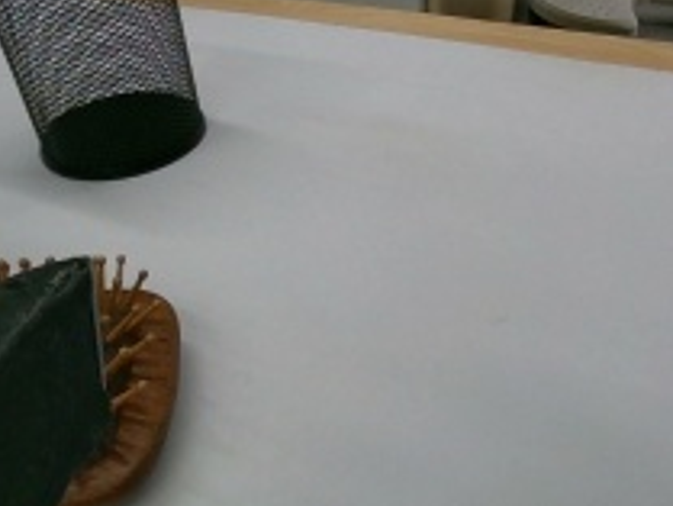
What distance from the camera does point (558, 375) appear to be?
21.3 centimetres

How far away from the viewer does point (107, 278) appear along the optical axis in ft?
0.875

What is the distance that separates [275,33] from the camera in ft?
1.518

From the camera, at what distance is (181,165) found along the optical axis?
1.086 feet

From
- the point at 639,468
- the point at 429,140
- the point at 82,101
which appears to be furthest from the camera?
the point at 429,140

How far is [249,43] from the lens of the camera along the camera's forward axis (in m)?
0.452

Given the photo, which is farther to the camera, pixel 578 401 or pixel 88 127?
pixel 88 127

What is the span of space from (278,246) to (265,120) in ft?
0.367

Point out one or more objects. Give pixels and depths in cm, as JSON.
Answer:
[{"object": "pen cup", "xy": [85, 33], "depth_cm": 28.5}]

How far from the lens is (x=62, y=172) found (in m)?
0.329

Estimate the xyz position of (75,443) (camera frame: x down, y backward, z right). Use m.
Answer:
(0.023, -0.085, -0.032)

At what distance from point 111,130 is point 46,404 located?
0.832ft

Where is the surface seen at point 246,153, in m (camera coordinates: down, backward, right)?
(-0.048, -0.336, -0.043)

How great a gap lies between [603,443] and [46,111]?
260 mm

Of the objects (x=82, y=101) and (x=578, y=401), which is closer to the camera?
(x=578, y=401)

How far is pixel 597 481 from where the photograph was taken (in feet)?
0.601

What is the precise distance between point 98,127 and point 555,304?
0.208 m

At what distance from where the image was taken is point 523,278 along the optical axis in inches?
9.83
